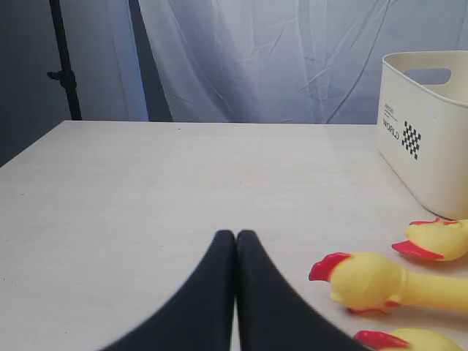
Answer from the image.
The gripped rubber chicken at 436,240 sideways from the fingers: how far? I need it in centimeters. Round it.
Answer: Right by 19 centimeters.
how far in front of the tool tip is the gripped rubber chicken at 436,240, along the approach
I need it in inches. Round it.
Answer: 8 inches.
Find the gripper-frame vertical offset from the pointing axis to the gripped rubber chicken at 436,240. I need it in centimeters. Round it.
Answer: Down by 12 centimeters.
